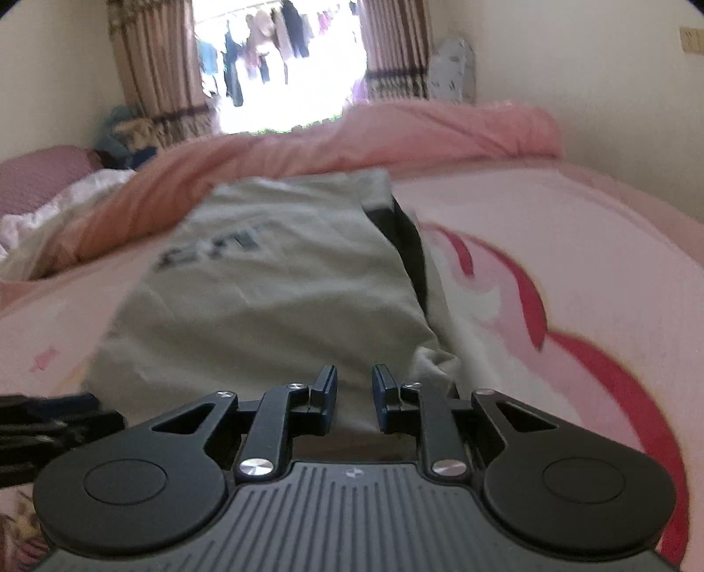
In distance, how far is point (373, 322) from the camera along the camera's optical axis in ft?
0.549

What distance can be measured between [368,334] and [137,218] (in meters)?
0.682

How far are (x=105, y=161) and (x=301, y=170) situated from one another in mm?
2137

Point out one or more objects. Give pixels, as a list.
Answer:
- bright window [277,62]

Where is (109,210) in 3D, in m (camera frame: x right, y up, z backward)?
(-0.561, 0.197, -0.565)

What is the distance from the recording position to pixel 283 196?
0.336 m

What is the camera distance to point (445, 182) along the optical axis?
51.2cm

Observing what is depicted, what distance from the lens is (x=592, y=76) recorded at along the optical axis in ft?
2.691

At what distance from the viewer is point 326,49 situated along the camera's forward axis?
232.6cm

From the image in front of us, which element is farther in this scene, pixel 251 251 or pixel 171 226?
pixel 171 226

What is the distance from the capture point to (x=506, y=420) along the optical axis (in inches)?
2.78

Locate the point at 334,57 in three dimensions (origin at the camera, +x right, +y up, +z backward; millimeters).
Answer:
(-204, 2166, -2360)

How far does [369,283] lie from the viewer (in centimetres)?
19.6

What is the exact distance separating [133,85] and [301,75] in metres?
1.567

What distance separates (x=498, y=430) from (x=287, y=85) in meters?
3.392

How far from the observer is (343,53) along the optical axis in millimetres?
2310

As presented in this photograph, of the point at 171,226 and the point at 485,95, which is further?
the point at 485,95

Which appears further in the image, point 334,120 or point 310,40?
point 310,40
